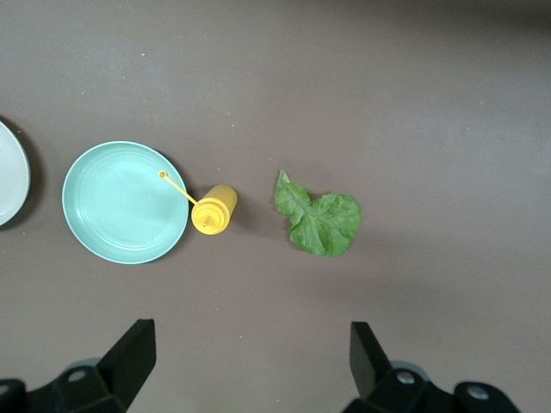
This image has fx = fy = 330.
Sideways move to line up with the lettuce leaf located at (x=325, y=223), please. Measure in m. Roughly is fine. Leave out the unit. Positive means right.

0.09

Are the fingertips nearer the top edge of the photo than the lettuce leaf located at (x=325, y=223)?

no

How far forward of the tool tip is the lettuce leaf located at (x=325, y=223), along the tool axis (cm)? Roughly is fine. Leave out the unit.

39

